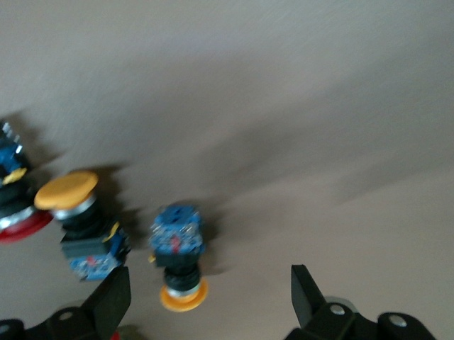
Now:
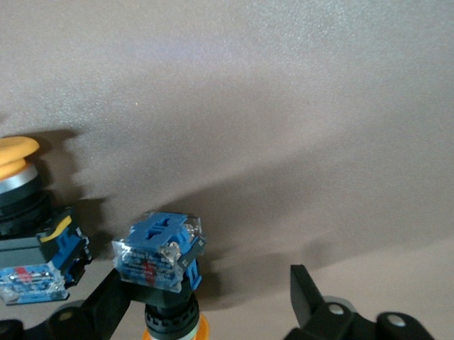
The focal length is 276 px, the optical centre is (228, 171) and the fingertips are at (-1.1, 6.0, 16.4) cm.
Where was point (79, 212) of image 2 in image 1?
[123, 218]
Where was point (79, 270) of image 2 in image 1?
[124, 257]
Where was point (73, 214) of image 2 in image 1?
[119, 220]
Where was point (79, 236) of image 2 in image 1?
[123, 234]
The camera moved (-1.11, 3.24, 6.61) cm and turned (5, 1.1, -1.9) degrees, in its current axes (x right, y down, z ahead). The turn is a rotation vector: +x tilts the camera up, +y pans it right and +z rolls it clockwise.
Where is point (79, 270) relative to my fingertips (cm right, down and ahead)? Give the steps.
Match in image 1: (124, 257)
Lens distortion: small
Corrected for the turn = (124, 257) rotated by (-5, -1.1, 1.9) degrees = (111, 281)
Parallax in x = 111 − 79 = 32 px
Pixels from centre = 111 − 228 = -117 px
Depth = (focal length × move right − pixels from centre × move ahead) / parallax = (276 × (-1.11) − (-117) × 6.61) / 32 = (-306.36 − (-773.37)) / 32 = 467.01 / 32 = 14.6 cm
Right of the camera ≈ -8.0 cm
Down from the camera ≈ 5.4 cm
Offset = (right, down, depth) − fingertips = (-8.0, 5.4, 14.6) − (-1.1, 6.0, 16.4) = (-6.9, -0.6, -1.8) cm
Between the fingers? no
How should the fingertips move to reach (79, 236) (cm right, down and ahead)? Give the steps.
Match in image 1: (123, 234)
Lens distortion: small
Corrected for the turn = (123, 234) rotated by (-5, -1.1, 1.9) degrees = (112, 257)
Parallax in x = 112 − 79 = 33 px
Pixels from centre = 112 − 228 = -116 px
Depth = (focal length × move right − pixels from centre × move ahead) / parallax = (276 × (-1.11) − (-116) × 6.61) / 33 = (-306.36 − (-766.76)) / 33 = 460.4 / 33 = 14.0 cm
Right of the camera ≈ -7.7 cm
Down from the camera ≈ 3.4 cm
Offset = (right, down, depth) − fingertips = (-7.7, 3.4, 14.0) − (-1.1, 6.0, 16.4) = (-6.6, -2.6, -2.4) cm
Between the fingers? no
